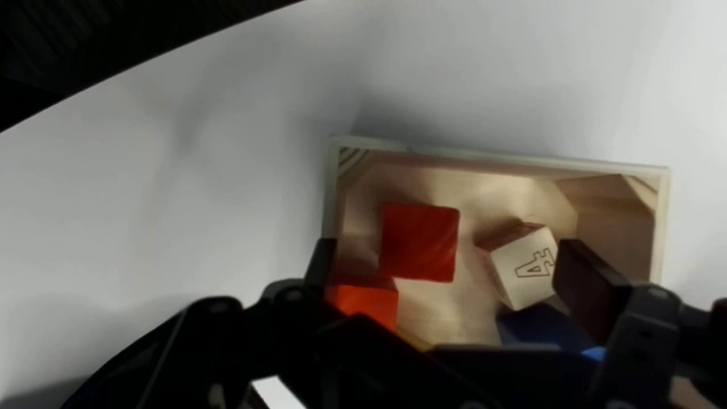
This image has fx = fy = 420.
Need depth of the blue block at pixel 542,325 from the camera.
About 7.7 in
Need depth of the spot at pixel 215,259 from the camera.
About 8.7 in
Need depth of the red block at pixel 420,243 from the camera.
About 7.0 in
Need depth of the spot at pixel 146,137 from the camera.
About 8.7 in
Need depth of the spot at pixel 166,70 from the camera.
About 8.7 in
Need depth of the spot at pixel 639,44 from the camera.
About 8.8 in
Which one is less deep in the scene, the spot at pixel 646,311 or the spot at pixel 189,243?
The spot at pixel 646,311
